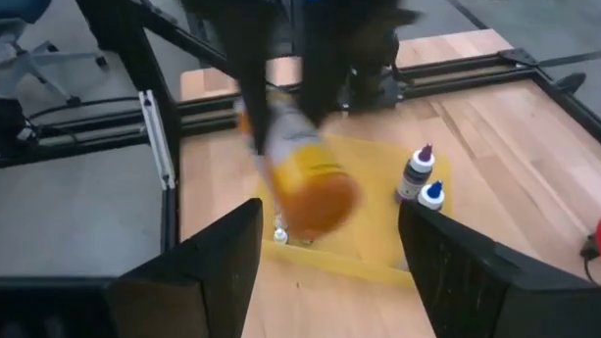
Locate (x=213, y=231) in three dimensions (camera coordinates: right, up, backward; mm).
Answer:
(-21, -15, -79)

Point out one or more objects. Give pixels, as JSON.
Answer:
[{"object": "yellow tray", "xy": [369, 255]}]

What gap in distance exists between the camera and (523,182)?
1.625ft

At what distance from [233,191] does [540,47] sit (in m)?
2.63

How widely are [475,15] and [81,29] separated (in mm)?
3043

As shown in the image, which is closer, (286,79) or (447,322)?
(447,322)

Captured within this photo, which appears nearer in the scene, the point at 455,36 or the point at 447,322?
the point at 447,322

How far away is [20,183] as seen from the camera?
147.9 centimetres

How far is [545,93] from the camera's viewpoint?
24.52 inches

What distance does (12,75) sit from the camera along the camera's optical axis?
1945 millimetres

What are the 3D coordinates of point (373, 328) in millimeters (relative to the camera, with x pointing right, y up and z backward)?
(86, -188, -374)

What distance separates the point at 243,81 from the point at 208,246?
8.9cm

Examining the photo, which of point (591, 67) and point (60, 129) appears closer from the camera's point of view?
point (60, 129)

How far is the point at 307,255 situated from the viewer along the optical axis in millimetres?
398

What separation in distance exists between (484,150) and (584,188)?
0.498 ft

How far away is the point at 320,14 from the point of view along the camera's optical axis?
147 mm

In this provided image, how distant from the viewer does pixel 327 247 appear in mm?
435

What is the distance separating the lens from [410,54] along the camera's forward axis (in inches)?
27.98
